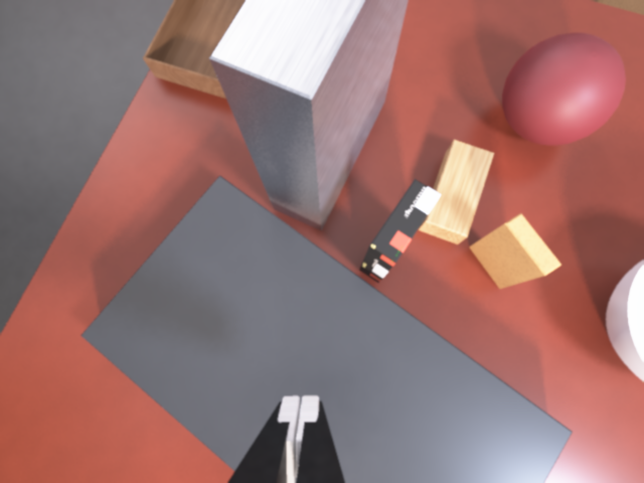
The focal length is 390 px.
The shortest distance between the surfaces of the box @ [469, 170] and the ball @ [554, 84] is 2 cm.
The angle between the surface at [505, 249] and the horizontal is 90 deg.
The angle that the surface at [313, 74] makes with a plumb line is 89 deg.
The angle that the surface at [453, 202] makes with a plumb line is 90 deg.
